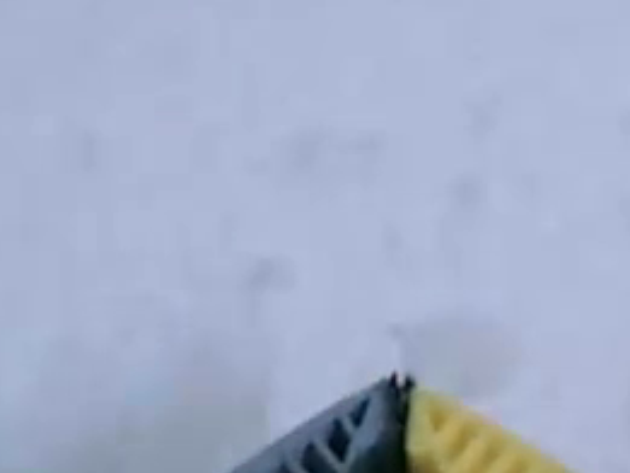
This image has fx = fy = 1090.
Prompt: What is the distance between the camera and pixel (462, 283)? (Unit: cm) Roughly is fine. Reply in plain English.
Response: The estimated depth of pixel (462, 283) from the camera is 20 cm.

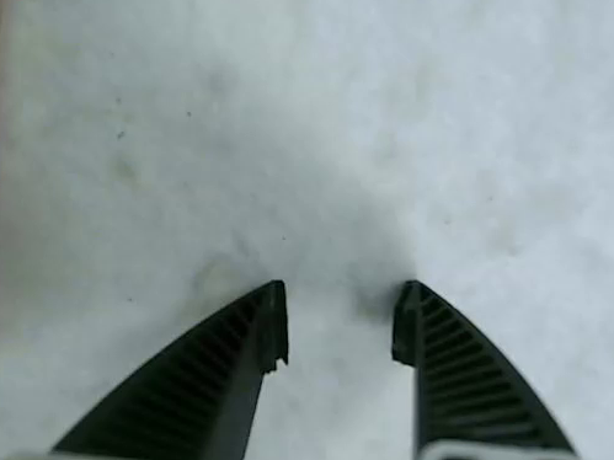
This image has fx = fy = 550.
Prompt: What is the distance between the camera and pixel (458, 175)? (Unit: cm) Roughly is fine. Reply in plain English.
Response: The estimated depth of pixel (458, 175) from the camera is 12 cm.

